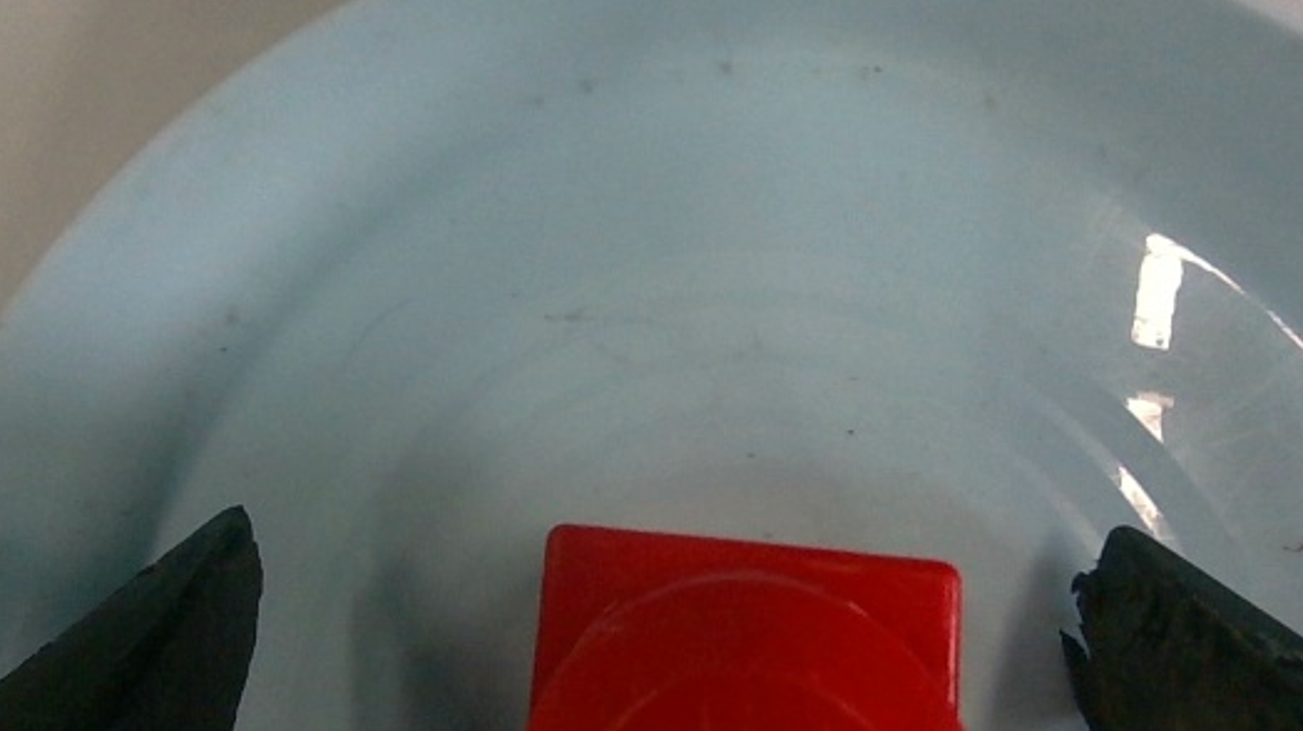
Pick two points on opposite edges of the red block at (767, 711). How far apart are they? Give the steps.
Actual span ≈ 3.1 cm
Edge pixels: (530, 711), (958, 711)
Apparent span = 958 - 530 = 428 px
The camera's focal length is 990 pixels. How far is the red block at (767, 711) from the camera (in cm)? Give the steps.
Distance from the camera = focal length * actual span / apparent span = 990 * 3.1 / 428 = 7.2 cm
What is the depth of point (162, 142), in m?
0.11
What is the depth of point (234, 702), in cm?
9.0
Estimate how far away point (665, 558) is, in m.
0.09
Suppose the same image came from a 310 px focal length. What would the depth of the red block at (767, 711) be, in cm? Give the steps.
Distance from the camera = focal length * actual span / apparent span = 310 * 3.1 / 428 = 2.2 cm
